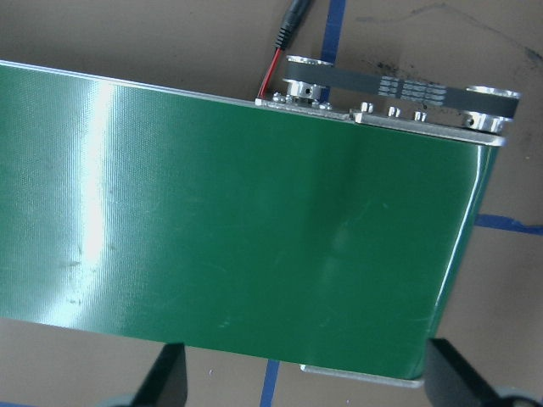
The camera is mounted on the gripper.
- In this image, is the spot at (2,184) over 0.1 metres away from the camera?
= yes
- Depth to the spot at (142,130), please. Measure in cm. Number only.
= 21
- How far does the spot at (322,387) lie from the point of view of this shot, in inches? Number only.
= 13
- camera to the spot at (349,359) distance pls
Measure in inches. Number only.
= 9
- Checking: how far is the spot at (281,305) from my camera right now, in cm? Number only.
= 23
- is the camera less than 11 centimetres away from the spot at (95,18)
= no
